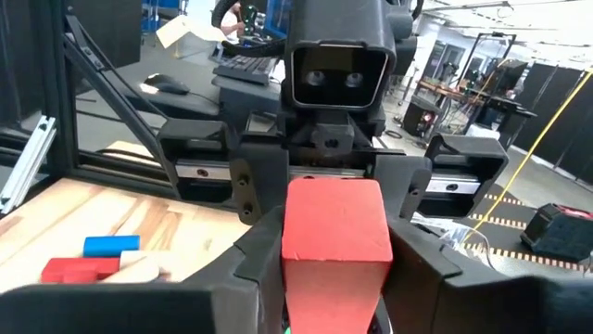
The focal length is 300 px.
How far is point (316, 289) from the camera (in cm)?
8.9
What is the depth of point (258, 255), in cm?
6.9
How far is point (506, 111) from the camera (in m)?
4.345
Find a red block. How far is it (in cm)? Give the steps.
Position in the image: (336, 245)
Opposite edges: (282, 256), (392, 256)
Span in the image = 392 - 282 = 110 px
Physical span ~ 2.9 cm
Distance from the camera = focal length * physical span / span in the image = 300 * 2.9 / 110 = 7.9 cm
